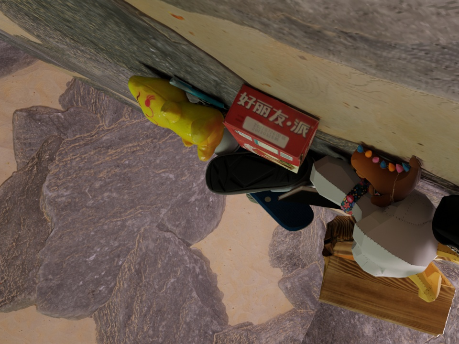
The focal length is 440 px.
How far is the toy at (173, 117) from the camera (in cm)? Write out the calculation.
Opposite edges: (131, 76), (219, 144)
Actual span across the line of sight ~ 20.8 cm
Apparent span = sqrt((219 - 131)**2 + (144 - 76)**2) = 111 px
Distance from the camera = focal length * actual span / apparent span = 440 * 20.8 / 111 = 82.5 cm
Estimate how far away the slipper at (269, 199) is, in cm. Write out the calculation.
Opposite edges: (248, 198), (313, 160)
Actual span across the line of sight ~ 17.6 cm
Apparent span = sqrt((313 - 248)**2 + (198 - 160)**2) = 75 px
Distance from the camera = focal length * actual span / apparent span = 440 * 17.6 / 75 = 103.3 cm
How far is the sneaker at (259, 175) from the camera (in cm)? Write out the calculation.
Opposite edges: (204, 175), (311, 168)
Actual span across the line of sight ~ 23.2 cm
Apparent span = sqrt((311 - 204)**2 + (175 - 168)**2) = 107 px
Distance from the camera = focal length * actual span / apparent span = 440 * 23.2 / 107 = 95.4 cm
